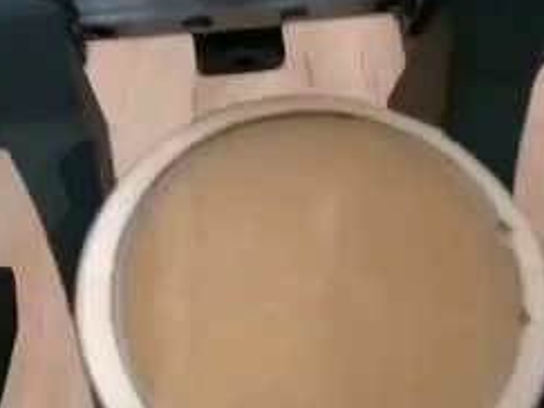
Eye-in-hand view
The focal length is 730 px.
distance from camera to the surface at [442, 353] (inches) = 3
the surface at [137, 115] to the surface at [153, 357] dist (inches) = 13
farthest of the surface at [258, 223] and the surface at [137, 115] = surface at [137, 115]
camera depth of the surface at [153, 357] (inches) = 3
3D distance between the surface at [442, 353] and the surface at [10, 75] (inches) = 3
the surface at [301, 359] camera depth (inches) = 3
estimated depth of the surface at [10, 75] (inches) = 5
